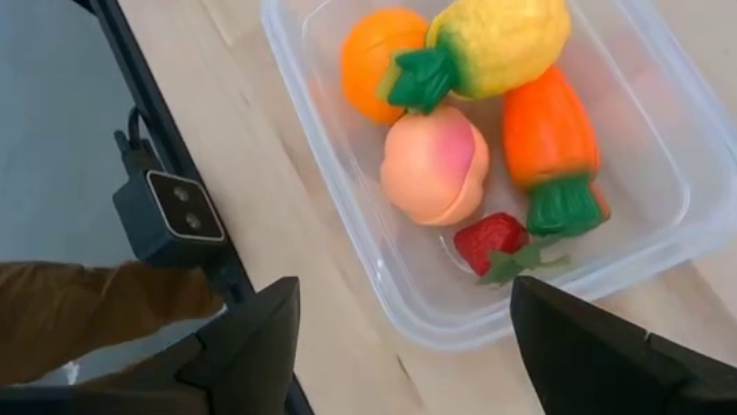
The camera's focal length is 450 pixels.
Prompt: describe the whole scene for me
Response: A clear plastic bin on a light wood surface holds a toy orange, pineapple, peach, carrot and strawberry. Two black gripper fingers come in from the bottom of the frame. On the left, past the dark table edge, there's a small black device with a cable, something brown, and a grey floor.

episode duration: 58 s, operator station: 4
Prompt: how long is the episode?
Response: The episode is 58 s long.

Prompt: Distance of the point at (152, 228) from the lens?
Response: 225 millimeters.

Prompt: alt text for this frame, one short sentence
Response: A gripper's black fingers over a wooden table with a clear plastic container of toy produce.

